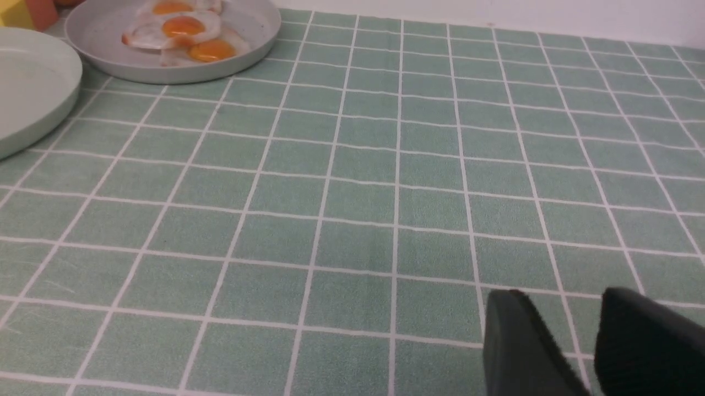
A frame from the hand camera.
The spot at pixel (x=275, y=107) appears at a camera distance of 40.6 cm.
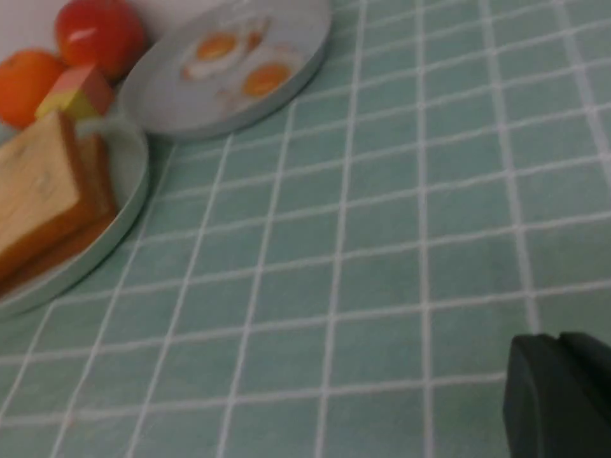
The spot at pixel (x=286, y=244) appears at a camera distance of 34.5 cm.
